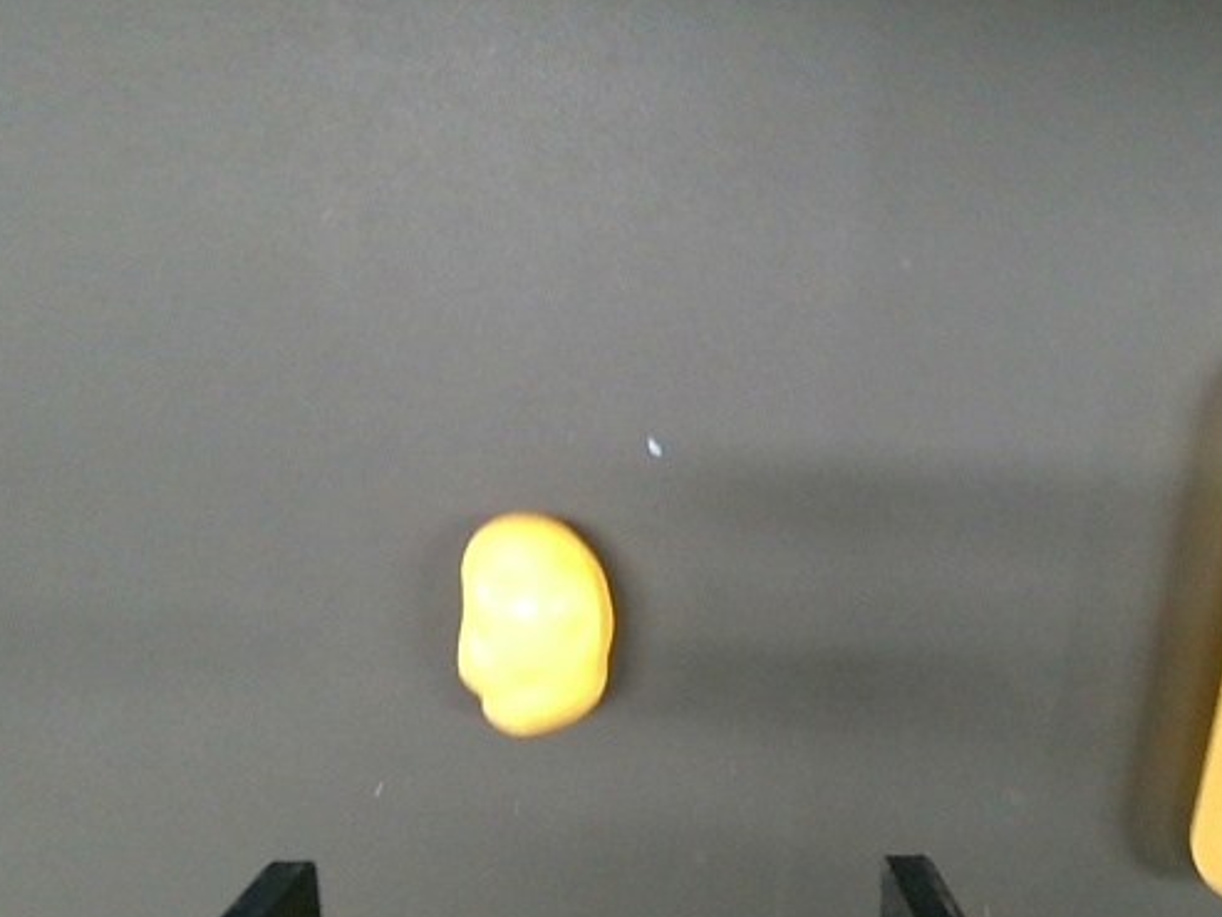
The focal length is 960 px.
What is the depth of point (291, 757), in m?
0.46
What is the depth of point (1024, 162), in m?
0.38
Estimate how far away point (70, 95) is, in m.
0.38
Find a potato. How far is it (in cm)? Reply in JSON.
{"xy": [534, 623], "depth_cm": 38.9}
